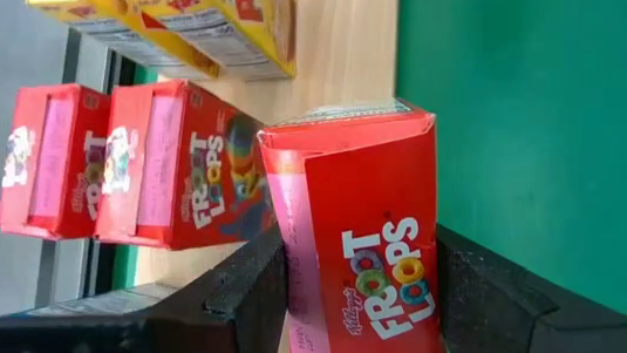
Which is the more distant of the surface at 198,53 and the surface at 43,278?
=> The surface at 43,278
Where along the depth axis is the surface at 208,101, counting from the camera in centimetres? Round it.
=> About 18 centimeters
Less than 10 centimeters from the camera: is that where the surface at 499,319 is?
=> Yes
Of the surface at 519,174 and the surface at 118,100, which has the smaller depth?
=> The surface at 118,100
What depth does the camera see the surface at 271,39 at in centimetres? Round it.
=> About 24 centimeters
